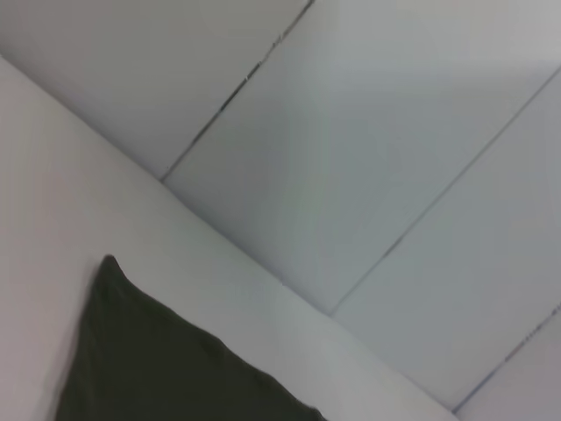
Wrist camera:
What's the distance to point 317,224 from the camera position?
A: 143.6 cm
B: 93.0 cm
B
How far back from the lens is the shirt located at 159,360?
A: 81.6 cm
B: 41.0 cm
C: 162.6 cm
B
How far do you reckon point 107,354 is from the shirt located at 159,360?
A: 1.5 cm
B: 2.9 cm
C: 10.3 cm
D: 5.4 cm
D
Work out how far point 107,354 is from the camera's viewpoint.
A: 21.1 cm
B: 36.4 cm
B
